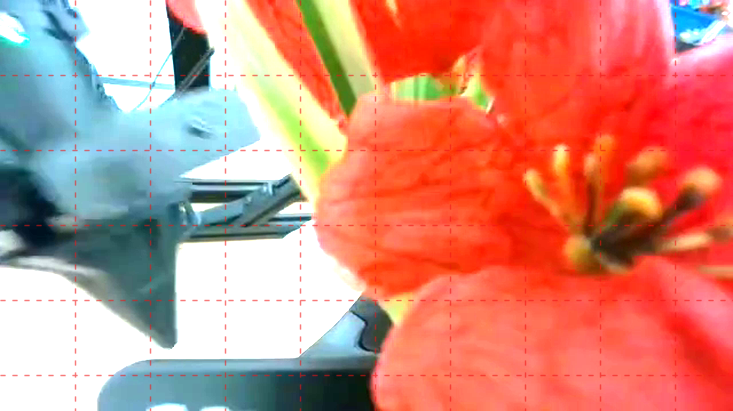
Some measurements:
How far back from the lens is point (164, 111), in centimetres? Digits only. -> 10.7
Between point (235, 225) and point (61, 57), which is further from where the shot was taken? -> point (235, 225)
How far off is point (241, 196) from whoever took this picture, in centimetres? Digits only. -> 39.8
